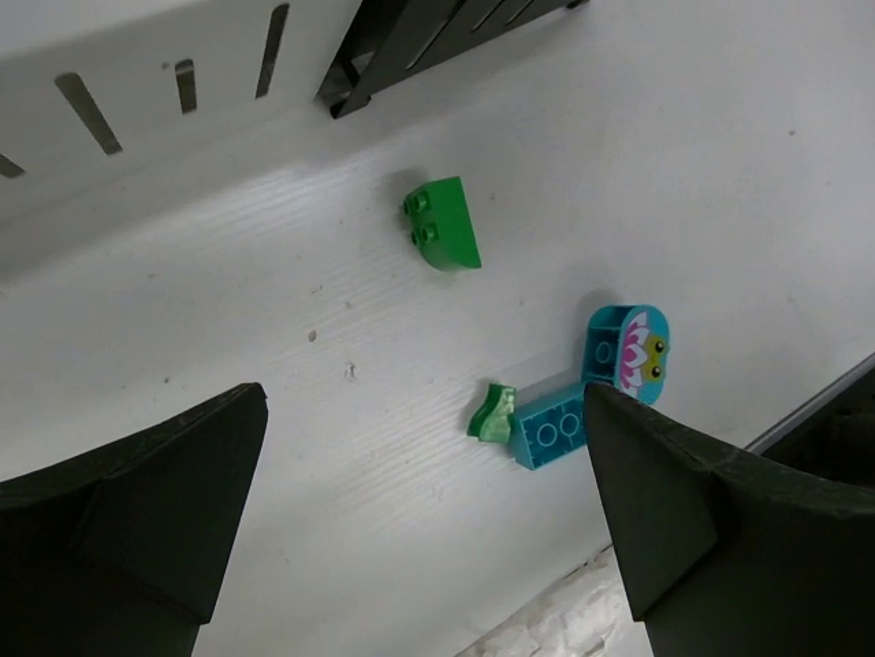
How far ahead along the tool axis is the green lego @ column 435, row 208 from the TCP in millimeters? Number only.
135
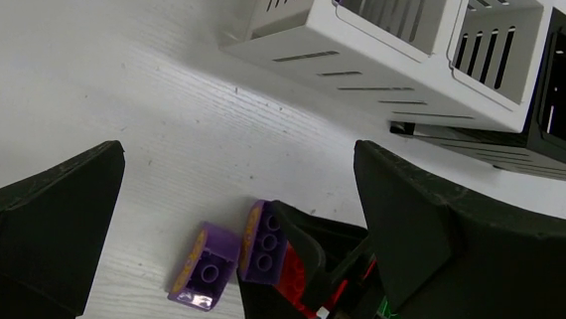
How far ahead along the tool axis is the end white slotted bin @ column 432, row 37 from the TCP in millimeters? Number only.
96
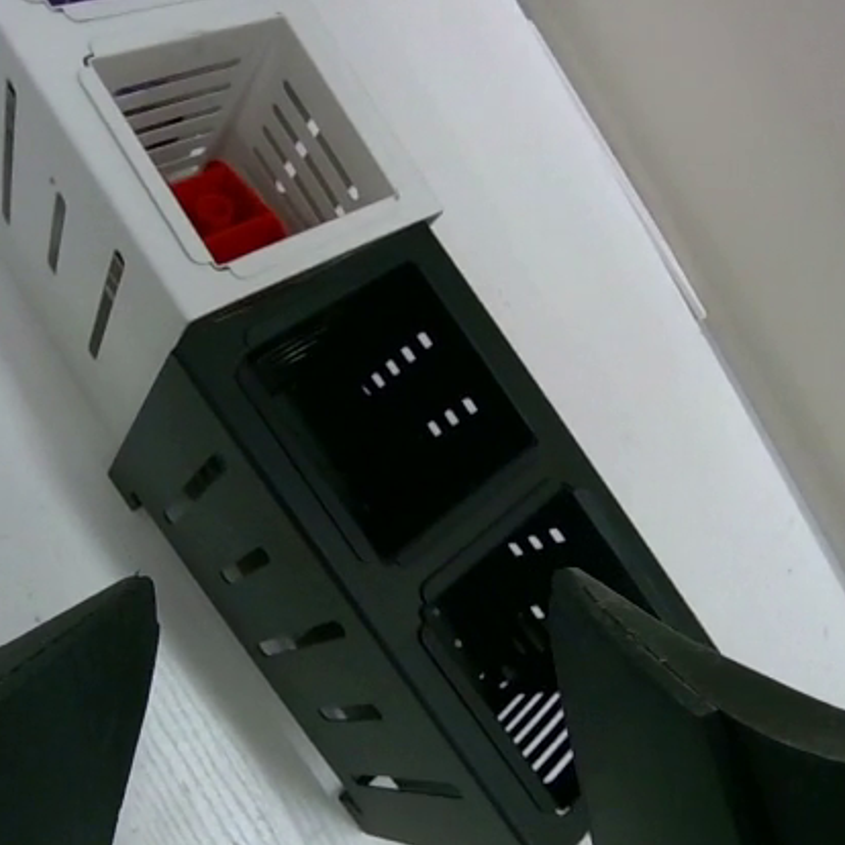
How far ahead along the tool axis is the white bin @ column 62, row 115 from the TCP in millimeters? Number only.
150
